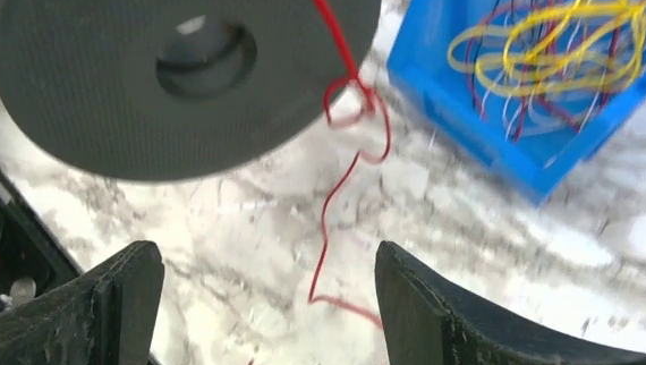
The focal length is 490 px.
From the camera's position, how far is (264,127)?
30.9 cm

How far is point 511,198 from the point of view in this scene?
393 millimetres

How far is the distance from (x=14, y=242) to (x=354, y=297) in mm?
349

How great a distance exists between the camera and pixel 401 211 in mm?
408

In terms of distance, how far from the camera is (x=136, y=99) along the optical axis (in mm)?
239

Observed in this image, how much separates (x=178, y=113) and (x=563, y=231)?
0.957 feet

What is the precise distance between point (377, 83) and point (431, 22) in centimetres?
9.4

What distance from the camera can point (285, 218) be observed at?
1.403 ft

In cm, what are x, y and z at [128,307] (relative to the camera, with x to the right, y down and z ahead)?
(-4.6, 3.0, 11.3)

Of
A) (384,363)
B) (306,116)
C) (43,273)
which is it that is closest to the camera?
(306,116)

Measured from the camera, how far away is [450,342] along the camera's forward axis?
0.08 m

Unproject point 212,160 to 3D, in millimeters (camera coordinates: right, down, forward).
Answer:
(-71, -14, 309)

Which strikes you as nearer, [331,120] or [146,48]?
[146,48]

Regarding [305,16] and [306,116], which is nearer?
[305,16]

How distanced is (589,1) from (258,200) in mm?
311

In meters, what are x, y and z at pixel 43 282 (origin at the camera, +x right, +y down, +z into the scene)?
(-0.271, 0.097, 0.453)

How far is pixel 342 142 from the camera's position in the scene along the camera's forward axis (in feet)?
1.44

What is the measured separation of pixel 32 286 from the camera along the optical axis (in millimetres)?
452

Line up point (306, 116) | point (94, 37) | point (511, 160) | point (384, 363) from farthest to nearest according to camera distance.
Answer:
point (384, 363), point (511, 160), point (306, 116), point (94, 37)

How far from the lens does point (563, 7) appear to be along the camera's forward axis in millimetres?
396

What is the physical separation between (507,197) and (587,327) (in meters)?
0.11

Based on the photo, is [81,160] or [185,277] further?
[185,277]

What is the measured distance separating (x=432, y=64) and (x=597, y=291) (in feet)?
0.69
